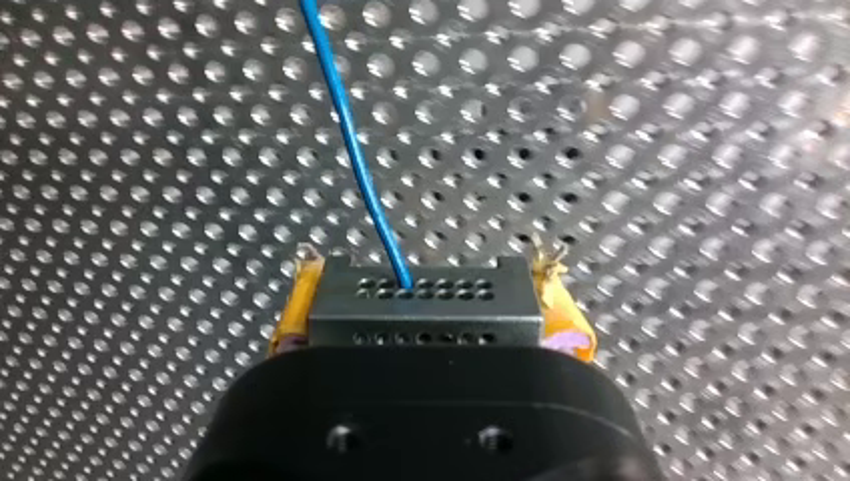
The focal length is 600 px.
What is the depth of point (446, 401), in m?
0.080
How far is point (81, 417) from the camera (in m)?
0.390
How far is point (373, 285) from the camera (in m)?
0.117
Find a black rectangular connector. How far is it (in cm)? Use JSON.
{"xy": [470, 305], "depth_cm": 11.1}
